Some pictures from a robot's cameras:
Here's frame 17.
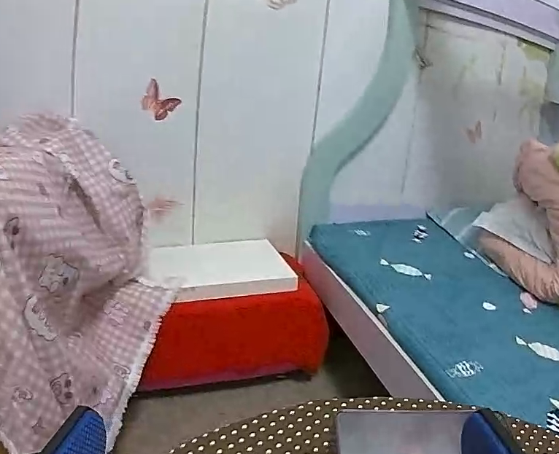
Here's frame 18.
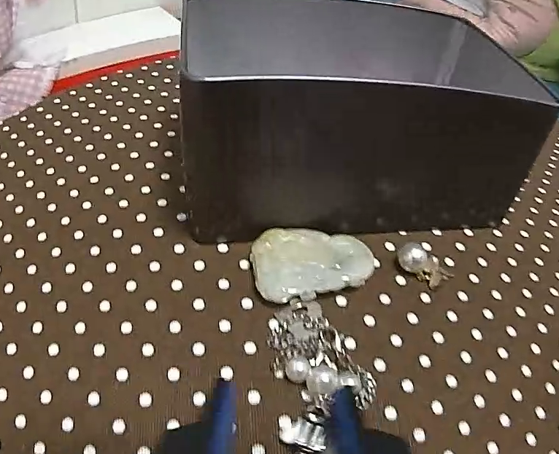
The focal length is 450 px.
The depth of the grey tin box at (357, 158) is 0.5ft.
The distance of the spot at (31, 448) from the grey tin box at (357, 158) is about 0.5ft.
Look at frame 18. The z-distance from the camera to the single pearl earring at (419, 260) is 0.5ft.
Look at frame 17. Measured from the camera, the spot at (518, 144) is 5.9ft away.
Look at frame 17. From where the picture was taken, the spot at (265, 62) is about 4.6ft away.
